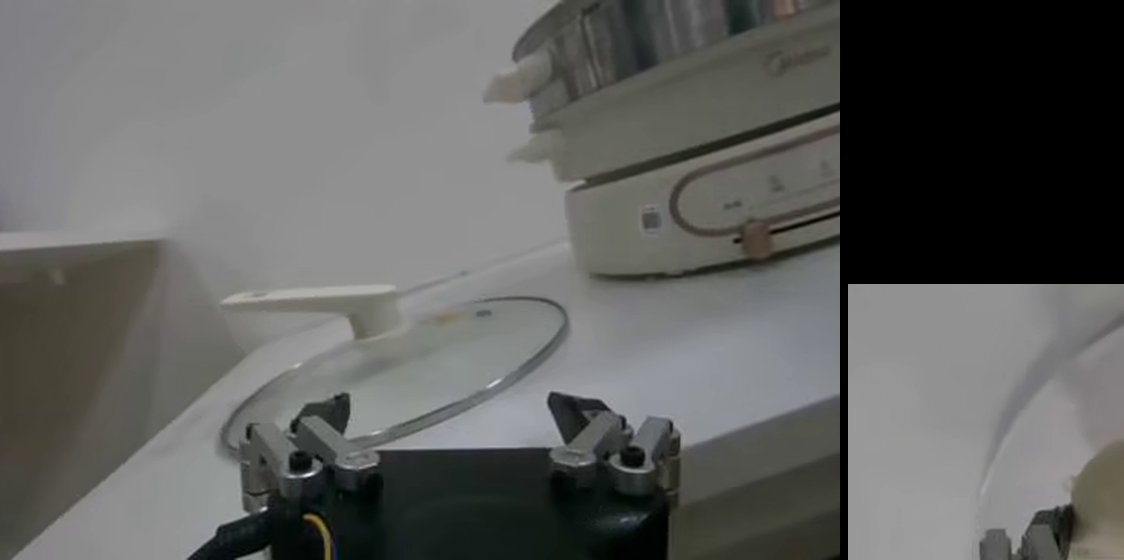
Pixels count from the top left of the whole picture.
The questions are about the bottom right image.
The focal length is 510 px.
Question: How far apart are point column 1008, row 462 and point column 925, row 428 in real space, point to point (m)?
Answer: Roughly 0.064 metres.

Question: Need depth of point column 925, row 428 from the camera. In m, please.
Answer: Roughly 0.332 metres.

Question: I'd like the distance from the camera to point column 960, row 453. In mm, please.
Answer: Roughly 326 millimetres.

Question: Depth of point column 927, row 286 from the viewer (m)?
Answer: Roughly 0.327 metres.

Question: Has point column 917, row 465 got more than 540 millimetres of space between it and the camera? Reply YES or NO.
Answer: NO.

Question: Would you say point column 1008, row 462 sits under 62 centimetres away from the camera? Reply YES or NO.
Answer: YES.

